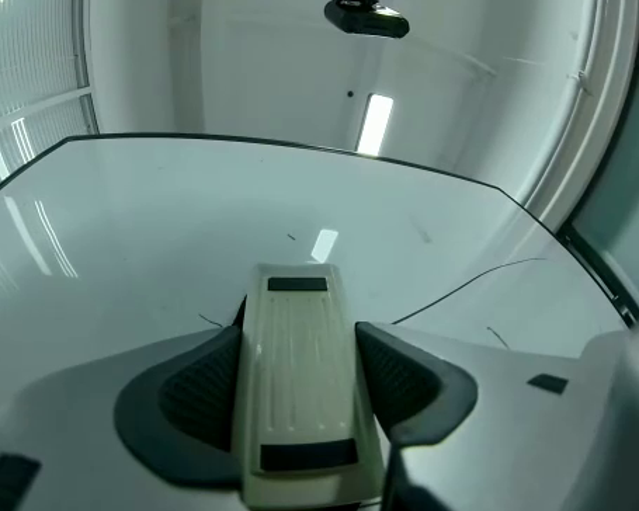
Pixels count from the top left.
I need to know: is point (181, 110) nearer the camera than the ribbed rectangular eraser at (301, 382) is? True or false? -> false
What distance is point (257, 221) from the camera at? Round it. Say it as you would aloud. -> eighteen centimetres
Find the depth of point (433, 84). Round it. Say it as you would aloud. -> one hundred fifty-nine centimetres
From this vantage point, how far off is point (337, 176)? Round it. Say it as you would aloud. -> twenty-nine centimetres
